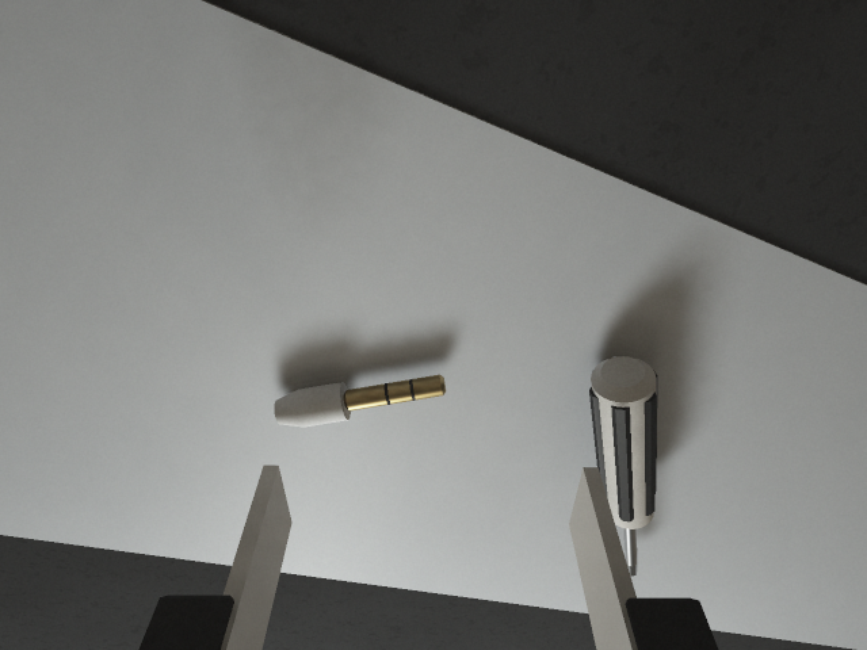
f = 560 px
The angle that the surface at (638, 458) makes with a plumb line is 83°.
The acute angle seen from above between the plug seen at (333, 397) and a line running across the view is 10°.
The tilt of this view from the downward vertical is 41°.
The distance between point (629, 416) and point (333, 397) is 85 millimeters.
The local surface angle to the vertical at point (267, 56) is 90°.
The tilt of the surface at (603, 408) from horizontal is 51°.
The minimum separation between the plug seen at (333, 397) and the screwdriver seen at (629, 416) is 42 millimeters.
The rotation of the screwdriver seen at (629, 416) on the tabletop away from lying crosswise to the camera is 76°.
